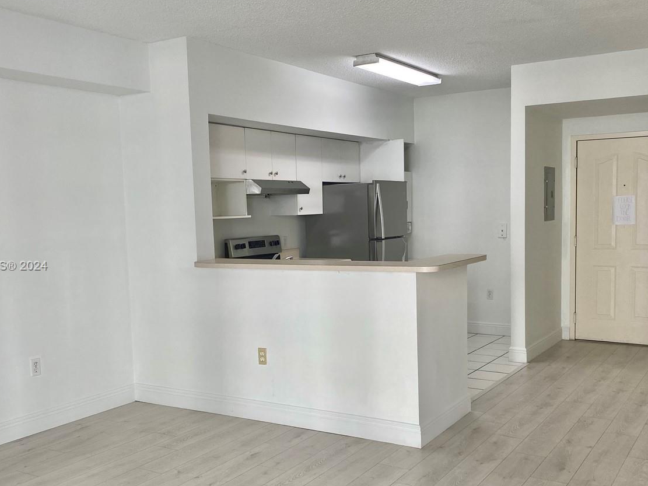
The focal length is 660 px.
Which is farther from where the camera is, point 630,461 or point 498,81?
point 498,81

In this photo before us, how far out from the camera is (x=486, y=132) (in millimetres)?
6626

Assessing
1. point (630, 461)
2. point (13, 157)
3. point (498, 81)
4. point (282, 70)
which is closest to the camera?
point (630, 461)

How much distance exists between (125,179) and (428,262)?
223 cm

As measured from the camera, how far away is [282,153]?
5493 mm

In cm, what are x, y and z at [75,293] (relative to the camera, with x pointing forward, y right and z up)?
(431, -161, -33)

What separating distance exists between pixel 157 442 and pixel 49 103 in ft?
7.16

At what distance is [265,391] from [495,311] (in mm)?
3341

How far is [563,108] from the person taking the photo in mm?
5589

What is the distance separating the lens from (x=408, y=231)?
7.02 m

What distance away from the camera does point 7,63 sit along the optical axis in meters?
3.68

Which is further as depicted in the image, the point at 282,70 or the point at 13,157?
the point at 282,70

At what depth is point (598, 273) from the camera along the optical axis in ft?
20.3

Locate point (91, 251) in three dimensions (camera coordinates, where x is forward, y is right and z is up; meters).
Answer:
(4.42, -1.55, -0.06)

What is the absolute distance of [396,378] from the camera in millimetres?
3698

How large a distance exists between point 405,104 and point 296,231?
1.81 meters

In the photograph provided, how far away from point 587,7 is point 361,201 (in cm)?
263

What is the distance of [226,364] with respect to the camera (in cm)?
433

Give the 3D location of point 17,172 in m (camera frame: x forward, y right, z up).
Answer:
(3.97, -1.83, 0.41)

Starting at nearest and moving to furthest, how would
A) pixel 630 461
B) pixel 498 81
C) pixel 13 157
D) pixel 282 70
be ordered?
1. pixel 630 461
2. pixel 13 157
3. pixel 282 70
4. pixel 498 81

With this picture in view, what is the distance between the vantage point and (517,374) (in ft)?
16.9

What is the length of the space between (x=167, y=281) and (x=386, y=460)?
6.42 ft

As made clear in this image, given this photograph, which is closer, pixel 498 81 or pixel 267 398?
pixel 267 398
